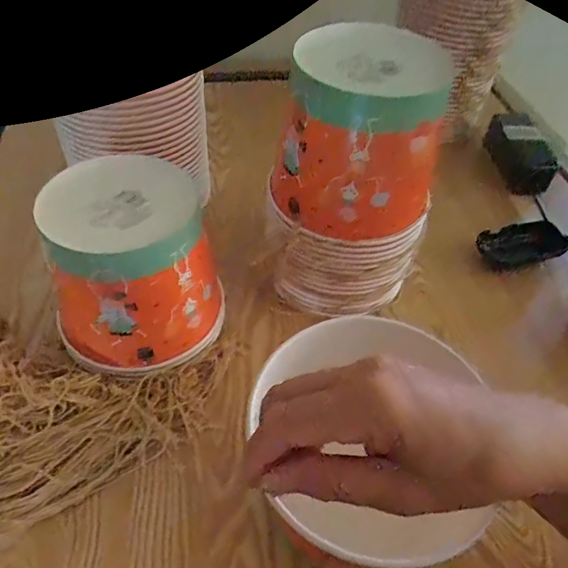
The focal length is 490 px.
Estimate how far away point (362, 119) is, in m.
0.377
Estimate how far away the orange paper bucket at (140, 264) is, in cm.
44.7
